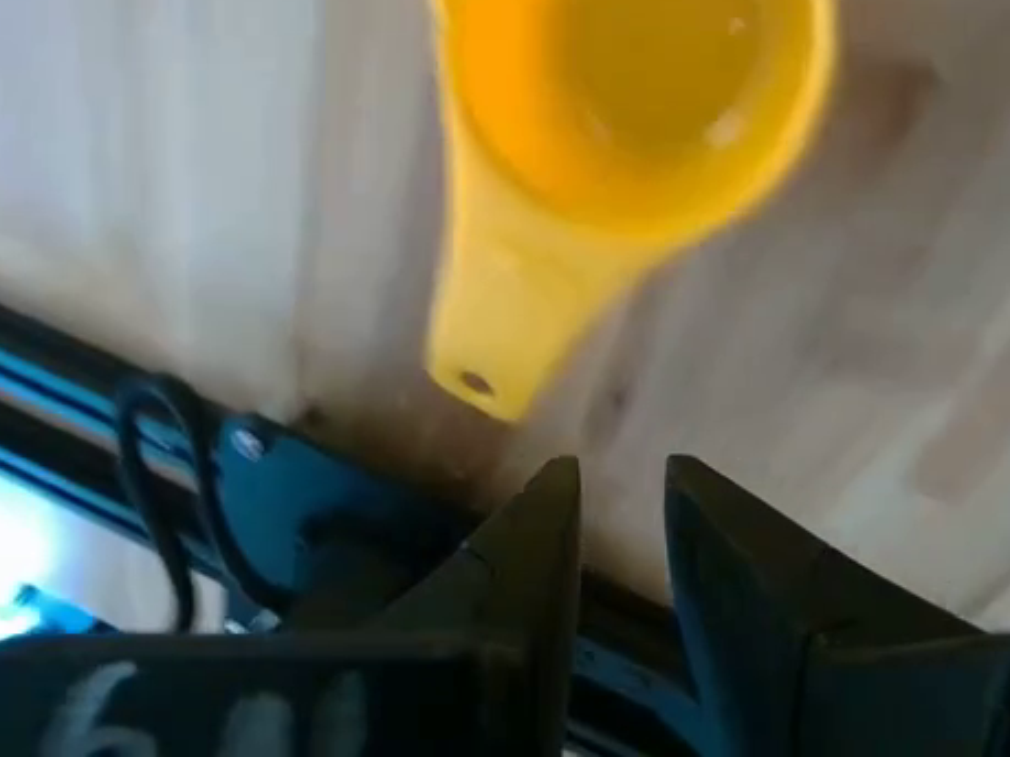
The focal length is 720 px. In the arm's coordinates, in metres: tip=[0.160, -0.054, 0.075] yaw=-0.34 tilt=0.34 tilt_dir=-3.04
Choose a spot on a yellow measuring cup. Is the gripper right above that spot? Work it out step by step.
Yellow measuring cup: at (639, 73)
Going straight down, the gripper lands at: (708, 284)
Error right in the image ~ -0.019 m
Error up in the image ~ 0.052 m
Image right, in the arm's axes = (cos(yaw), sin(yaw)) = (cos(-0.34), sin(-0.34)) = (0.943, -0.333)
Image up, in the arm's axes = (-sin(yaw), cos(yaw)) = (0.333, 0.943)
Move = error right * image right + error up * image up = -0.019 * (0.943, -0.333) + 0.052 * (0.333, 0.943) = (-0.001, 0.055) m
Goal = tip + move = (0.160, -0.054) + (-0.001, 0.055) = (0.159, 0.001) m
Length of the move = sqrt((-0.001)**2 + 0.055**2) = 0.055 m
Lined up (within 0.02 m)? 0.055 >= 0.02, so no
